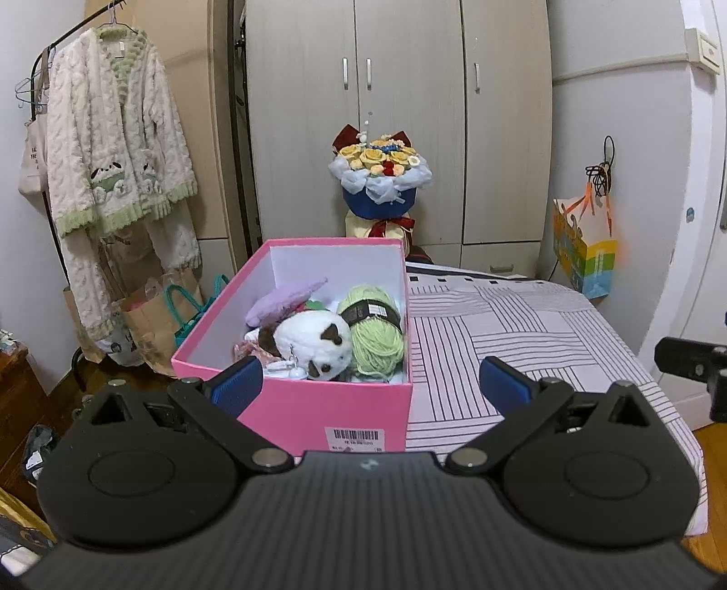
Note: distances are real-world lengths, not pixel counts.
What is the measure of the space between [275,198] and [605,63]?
114.8cm

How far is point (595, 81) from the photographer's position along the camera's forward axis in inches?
28.75

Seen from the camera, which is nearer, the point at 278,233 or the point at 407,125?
the point at 407,125

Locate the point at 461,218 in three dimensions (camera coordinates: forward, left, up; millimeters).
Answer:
(1152, -334, 217)

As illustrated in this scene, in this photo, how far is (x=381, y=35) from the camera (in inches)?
33.97

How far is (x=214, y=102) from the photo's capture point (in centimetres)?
101.0

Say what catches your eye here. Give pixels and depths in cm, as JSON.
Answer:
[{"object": "pink box", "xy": [318, 408], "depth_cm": 25.0}]

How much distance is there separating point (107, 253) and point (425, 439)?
1525 mm

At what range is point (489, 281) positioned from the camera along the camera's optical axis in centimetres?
63.6

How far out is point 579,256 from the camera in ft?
2.579

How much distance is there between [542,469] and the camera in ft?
0.169

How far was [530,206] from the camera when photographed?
44.97 inches

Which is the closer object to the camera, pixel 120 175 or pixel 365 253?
pixel 365 253

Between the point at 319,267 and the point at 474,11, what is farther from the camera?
the point at 474,11

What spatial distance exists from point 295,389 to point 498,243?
112.7 cm

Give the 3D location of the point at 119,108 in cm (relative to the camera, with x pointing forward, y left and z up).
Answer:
(70.1, 72.9, 50.5)

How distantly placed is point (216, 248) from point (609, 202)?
1.378m

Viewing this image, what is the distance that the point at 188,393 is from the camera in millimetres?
81
